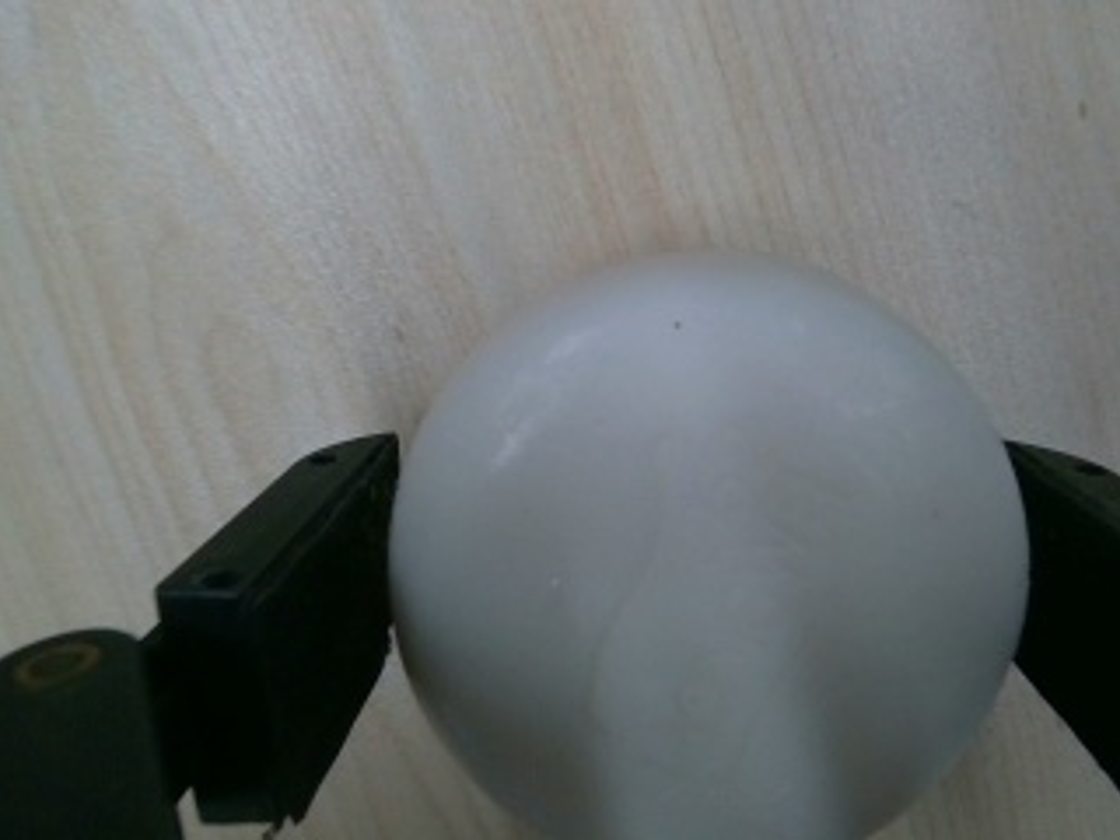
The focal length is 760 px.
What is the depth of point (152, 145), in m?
0.101
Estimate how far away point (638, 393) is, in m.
0.061
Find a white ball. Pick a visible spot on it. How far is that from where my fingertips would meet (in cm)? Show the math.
Where the fingertips would meet: at (674, 463), depth ≈ 11.2 cm
White ball: at (712, 547), depth ≈ 6.2 cm
Forward = object depth - fingertip depth = 6.2 - 11.2 = -5.0 cm
Right of the fingertips ≈ -0.1 cm
Down from the fingertips ≈ 0.4 cm
Straight-line distance = sqrt(forward^2 + right^2 + down^2) = sqrt((-5.0)^2 + (-0.1)^2 + 0.4^2) = 5.0 cm
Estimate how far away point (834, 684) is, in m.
0.063
